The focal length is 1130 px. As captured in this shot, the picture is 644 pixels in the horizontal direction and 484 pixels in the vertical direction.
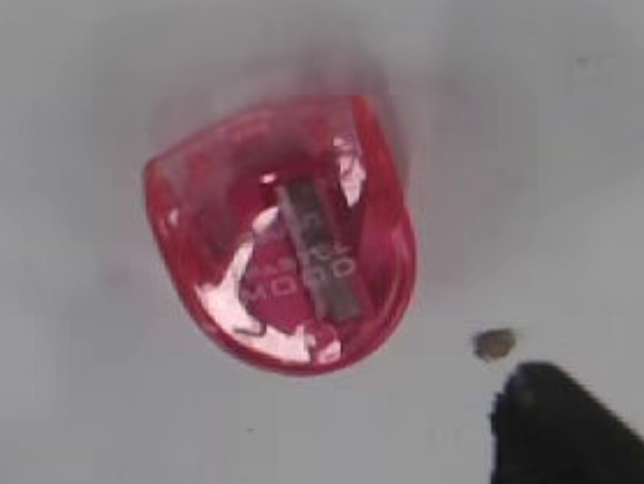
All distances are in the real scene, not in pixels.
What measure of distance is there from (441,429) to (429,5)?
7.6cm

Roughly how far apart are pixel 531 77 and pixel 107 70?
0.065 m

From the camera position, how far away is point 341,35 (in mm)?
169

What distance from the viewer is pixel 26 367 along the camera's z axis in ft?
0.633

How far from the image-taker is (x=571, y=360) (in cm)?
19.8

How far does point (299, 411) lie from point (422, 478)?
2.6cm

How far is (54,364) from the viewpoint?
0.193m

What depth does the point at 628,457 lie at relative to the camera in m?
0.099

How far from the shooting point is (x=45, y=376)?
19.4cm

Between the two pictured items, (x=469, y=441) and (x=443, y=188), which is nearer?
(x=443, y=188)

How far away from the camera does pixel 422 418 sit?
0.202m

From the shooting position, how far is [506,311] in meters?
0.192

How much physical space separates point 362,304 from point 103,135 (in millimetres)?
48

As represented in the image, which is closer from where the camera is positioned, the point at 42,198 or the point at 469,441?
the point at 42,198

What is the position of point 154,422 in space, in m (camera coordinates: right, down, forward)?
(-0.029, 0.031, 0.199)

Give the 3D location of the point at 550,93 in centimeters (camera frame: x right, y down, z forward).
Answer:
(3.5, -2.3, 17.6)

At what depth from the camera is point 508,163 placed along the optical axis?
180mm

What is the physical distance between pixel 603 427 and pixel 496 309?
0.089 metres

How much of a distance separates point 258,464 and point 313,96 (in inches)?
2.77

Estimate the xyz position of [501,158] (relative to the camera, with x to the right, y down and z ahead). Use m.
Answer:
(0.028, -0.013, 0.180)
